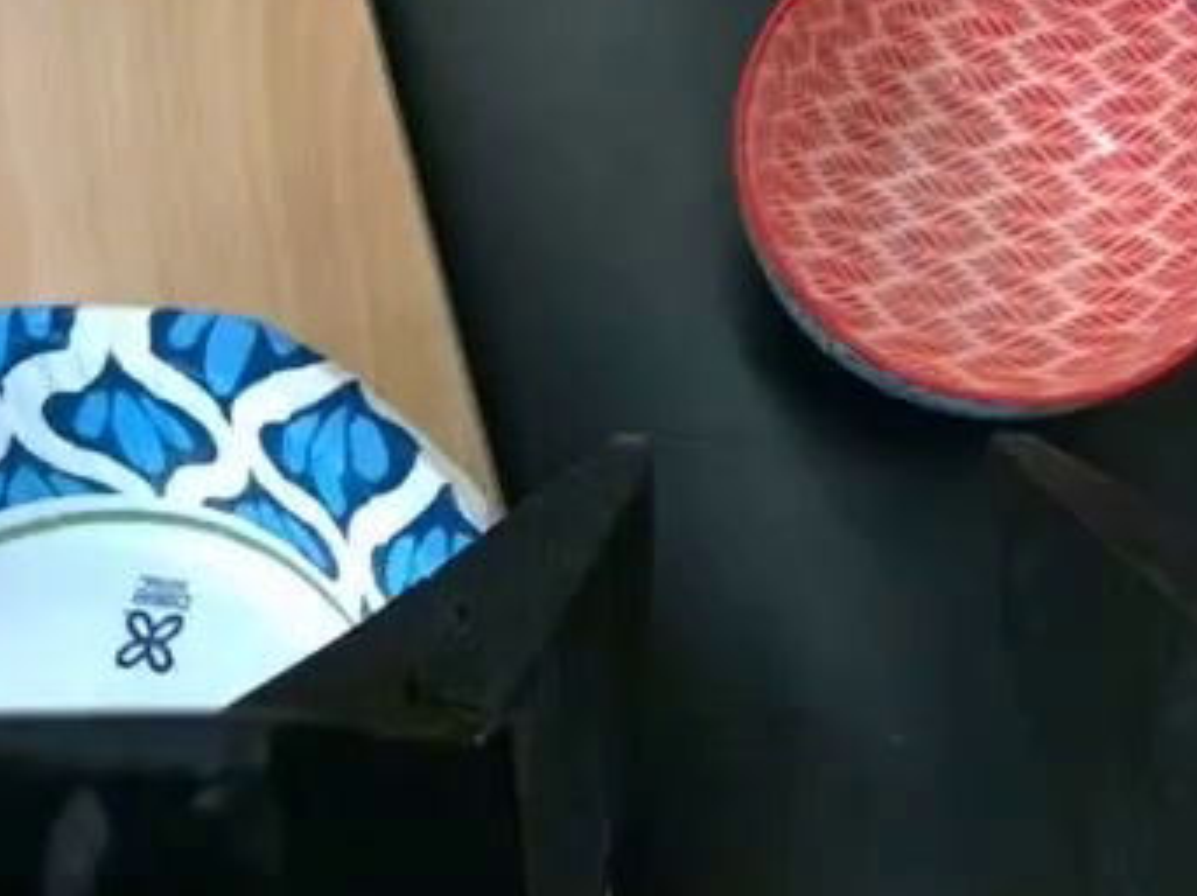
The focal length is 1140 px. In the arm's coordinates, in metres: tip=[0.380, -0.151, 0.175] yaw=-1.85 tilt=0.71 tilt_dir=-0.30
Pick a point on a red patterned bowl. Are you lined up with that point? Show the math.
Red patterned bowl: at (1009, 155)
Going straight down, the gripper lands at: (752, 622)
Offset right in the picture ≈ 0.069 m
Offset up in the picture ≈ 0.118 m
Picture right, in the arm's axes = (cos(yaw), sin(yaw)) = (cos(-1.85), sin(-1.85)) = (-0.276, -0.961)
Picture up, in the arm's axes = (-sin(yaw), cos(yaw)) = (0.961, -0.276)
Move = offset right × picture right + offset up × picture up = 0.069 × (-0.276, -0.961) + 0.118 × (0.961, -0.276) = (0.094, -0.099) m
Goal = tip + move = (0.380, -0.151) + (0.094, -0.099) = (0.474, -0.250) m
Distance to move = √(0.094² + (-0.099)²) = 0.137 m
Lined up (within 0.02 m)? 0.137 ≥ 0.02, so no
